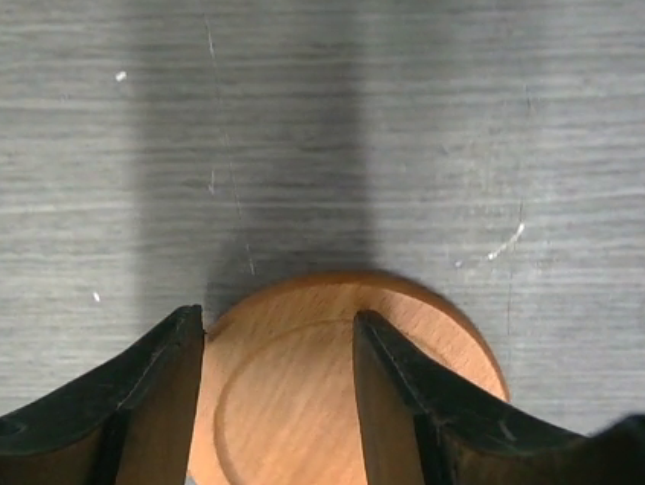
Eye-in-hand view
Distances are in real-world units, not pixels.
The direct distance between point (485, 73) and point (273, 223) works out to 0.061 meters.
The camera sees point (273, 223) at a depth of 0.150 meters.
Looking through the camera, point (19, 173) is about 0.145 meters away.
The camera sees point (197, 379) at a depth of 0.137 meters.
